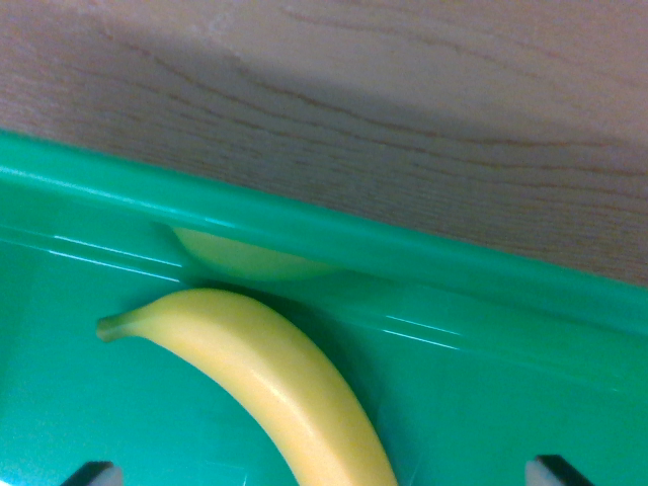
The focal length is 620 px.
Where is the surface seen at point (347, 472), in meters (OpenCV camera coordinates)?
(0.007, 0.084, 0.236)

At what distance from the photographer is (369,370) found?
27.7 cm

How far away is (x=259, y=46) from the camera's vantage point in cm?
28.6

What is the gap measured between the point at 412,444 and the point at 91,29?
0.777 ft

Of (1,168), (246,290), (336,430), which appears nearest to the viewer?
(1,168)

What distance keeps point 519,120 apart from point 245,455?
7.69 inches

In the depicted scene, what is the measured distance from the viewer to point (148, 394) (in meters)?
0.273

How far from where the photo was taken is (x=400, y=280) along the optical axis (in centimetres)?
15.5

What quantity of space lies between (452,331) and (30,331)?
0.186 m

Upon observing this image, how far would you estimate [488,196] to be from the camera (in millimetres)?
286

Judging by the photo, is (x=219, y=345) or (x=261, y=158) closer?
(x=219, y=345)

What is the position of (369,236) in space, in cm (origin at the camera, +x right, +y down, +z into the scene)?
(1.0, -0.3, 15.2)

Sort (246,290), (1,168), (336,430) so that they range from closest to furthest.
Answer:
(1,168), (336,430), (246,290)

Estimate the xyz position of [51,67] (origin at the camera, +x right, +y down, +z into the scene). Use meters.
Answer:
(-0.126, -0.083, 0.284)

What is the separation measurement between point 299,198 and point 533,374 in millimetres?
132

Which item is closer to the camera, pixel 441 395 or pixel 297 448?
pixel 297 448

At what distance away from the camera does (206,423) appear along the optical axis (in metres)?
0.273

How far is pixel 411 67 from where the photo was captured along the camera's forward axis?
287 mm

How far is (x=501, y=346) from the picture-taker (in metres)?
0.277

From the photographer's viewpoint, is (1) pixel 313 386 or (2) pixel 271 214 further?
(1) pixel 313 386

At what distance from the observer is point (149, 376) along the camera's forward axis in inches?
10.77

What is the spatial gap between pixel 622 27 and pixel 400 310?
16.7 cm

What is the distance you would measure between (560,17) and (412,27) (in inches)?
2.70
